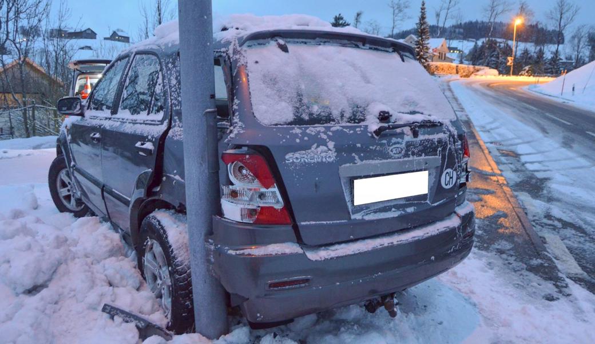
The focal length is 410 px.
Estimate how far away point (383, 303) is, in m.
2.40
